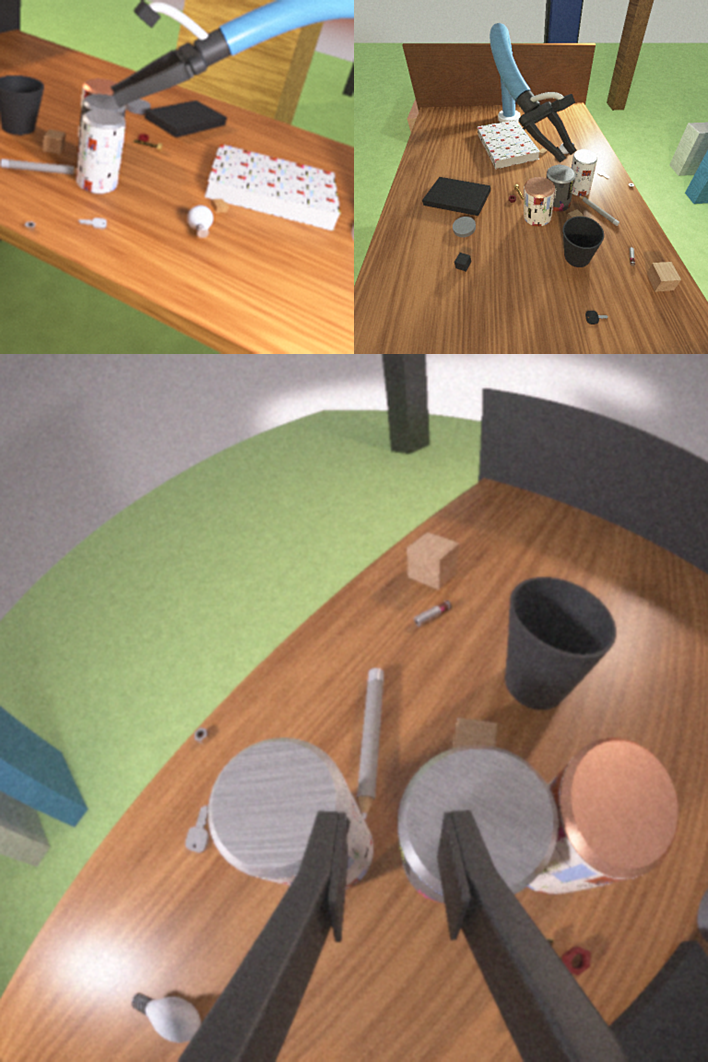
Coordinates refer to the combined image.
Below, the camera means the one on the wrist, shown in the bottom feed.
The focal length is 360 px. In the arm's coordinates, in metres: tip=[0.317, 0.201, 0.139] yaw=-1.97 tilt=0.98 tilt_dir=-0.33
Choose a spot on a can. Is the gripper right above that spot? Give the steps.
Can: at (496, 807)
Spot straight below the gripper: (401, 872)
Error right in the picture ≈ 0.044 m
Error up in the picture ≈ 0.016 m
Picture right, in the arm's axes = (cos(yaw), sin(yaw)) = (cos(-1.97), sin(-1.97)) = (-0.389, -0.921)
Picture up, in the arm's axes = (-sin(yaw), cos(yaw)) = (0.921, -0.389)
Move = error right × picture right + error up × picture up = 0.044 × (-0.389, -0.921) + 0.016 × (0.921, -0.389) = (-0.002, -0.047) m
New position = tip + move = (0.317, 0.201) + (-0.002, -0.047) = (0.315, 0.154) m
Distance to move = √((-0.002)² + (-0.047)²) = 0.047 m
Lined up (within 0.02 m)? 0.047 ≥ 0.02, so no
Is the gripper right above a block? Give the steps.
Block: at (474, 733)
Spot straight below the gripper: (401, 872)
Error right in the picture ≈ 0.056 m
Error up in the picture ≈ 0.094 m
Picture right, in the arm's axes = (cos(yaw), sin(yaw)) = (cos(-1.97), sin(-1.97)) = (-0.389, -0.921)
Picture up, in the arm's axes = (-sin(yaw), cos(yaw)) = (0.921, -0.389)
Move = error right × picture right + error up × picture up = 0.056 × (-0.389, -0.921) + 0.094 × (0.921, -0.389) = (0.065, -0.088) m
New position = tip + move = (0.317, 0.201) + (0.065, -0.088) = (0.382, 0.113) m
Distance to move = √(0.065² + (-0.088)²) = 0.109 m
Lined up (within 0.02 m)? 0.109 ≥ 0.02, so no
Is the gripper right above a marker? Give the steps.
Marker: at (371, 741)
Spot straight below the gripper: (401, 872)
Error right in the picture ≈ -0.022 m
Error up in the picture ≈ 0.099 m
Picture right, in the arm's axes = (cos(yaw), sin(yaw)) = (cos(-1.97), sin(-1.97)) = (-0.389, -0.921)
Picture up, in the arm's axes = (-sin(yaw), cos(yaw)) = (0.921, -0.389)
Move = error right × picture right + error up × picture up = -0.022 × (-0.389, -0.921) + 0.099 × (0.921, -0.389) = (0.100, -0.018) m
New position = tip + move = (0.317, 0.201) + (0.100, -0.018) = (0.417, 0.183) m
Distance to move = √(0.100² + (-0.018)²) = 0.102 m
Lined up (within 0.02 m)? 0.102 ≥ 0.02, so no
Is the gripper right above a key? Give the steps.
Key: at (198, 834)
Spot straight below the gripper: (401, 872)
Error right in the picture ≈ -0.164 m
Error up in the picture ≈ 0.021 m
Picture right, in the arm's axes = (cos(yaw), sin(yaw)) = (cos(-1.97), sin(-1.97)) = (-0.389, -0.921)
Picture up, in the arm's axes = (-sin(yaw), cos(yaw)) = (0.921, -0.389)
Move = error right × picture right + error up × picture up = -0.164 × (-0.389, -0.921) + 0.021 × (0.921, -0.389) = (0.083, 0.143) m
New position = tip + move = (0.317, 0.201) + (0.083, 0.143) = (0.400, 0.344) m
Distance to move = √(0.083² + 0.143²) = 0.165 m
Lined up (within 0.02 m)? 0.165 ≥ 0.02, so no
